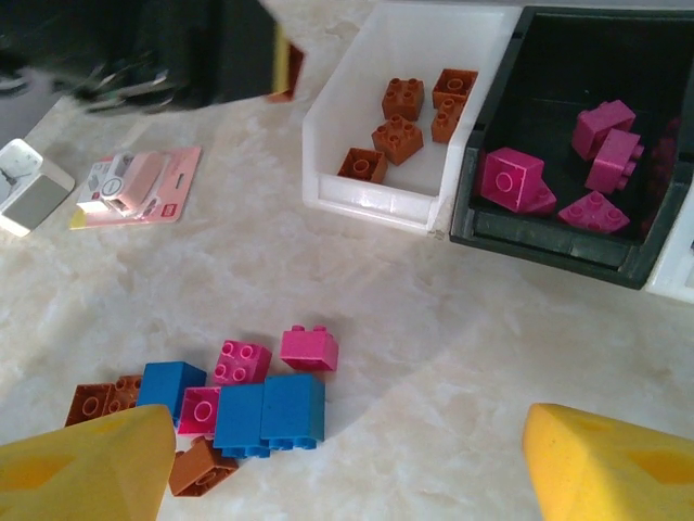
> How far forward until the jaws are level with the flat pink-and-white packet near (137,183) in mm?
346 mm
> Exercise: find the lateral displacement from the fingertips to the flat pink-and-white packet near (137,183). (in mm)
Left: 208 mm
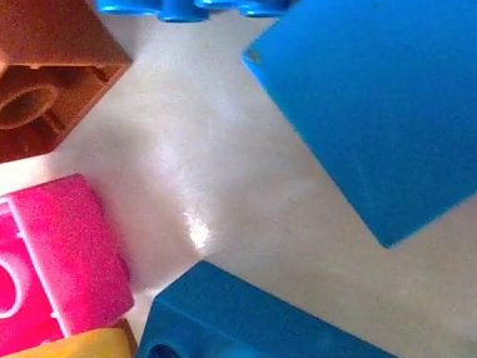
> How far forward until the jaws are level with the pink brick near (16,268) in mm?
7 mm
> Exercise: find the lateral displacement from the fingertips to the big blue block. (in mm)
Right: 16 mm
